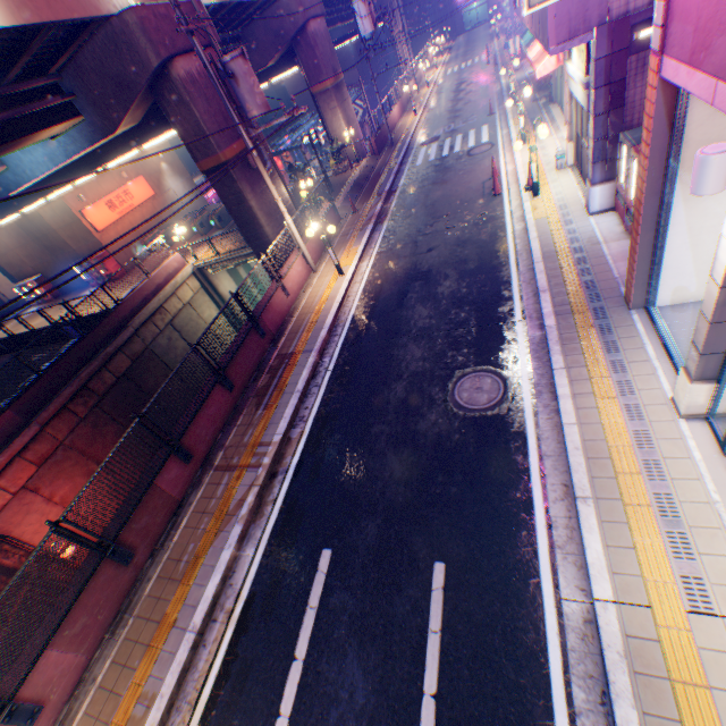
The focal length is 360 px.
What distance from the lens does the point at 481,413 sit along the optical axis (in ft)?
25.1

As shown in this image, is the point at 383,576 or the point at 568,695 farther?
the point at 383,576

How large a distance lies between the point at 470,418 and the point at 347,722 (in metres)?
5.23

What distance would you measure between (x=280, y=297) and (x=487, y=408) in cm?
857

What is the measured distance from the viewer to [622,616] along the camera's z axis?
14.9 feet

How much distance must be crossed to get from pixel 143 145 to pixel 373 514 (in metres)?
17.5

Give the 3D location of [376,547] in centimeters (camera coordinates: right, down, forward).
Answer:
(23, 329, 648)

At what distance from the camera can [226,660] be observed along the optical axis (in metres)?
6.07

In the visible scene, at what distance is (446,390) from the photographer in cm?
842

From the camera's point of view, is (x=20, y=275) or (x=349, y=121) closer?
(x=349, y=121)

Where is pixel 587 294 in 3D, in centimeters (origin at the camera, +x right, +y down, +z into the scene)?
(533, -163, 863)

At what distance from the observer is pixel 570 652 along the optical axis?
4.62 meters

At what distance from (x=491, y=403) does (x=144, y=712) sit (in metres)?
8.04

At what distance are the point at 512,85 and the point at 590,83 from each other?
15391 millimetres

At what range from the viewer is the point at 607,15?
26.3 ft

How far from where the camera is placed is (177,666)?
609 cm

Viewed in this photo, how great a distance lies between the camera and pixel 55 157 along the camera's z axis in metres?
14.5

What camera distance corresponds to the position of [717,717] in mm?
3738

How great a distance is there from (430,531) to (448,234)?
11.0 m

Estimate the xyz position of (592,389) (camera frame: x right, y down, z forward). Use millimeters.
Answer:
(4328, 502, 6840)

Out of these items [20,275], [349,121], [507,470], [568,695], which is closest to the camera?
[568,695]

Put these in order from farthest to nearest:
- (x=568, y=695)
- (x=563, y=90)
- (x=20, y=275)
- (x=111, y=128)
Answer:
(x=20, y=275) → (x=563, y=90) → (x=111, y=128) → (x=568, y=695)

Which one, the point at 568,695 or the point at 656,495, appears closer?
the point at 568,695
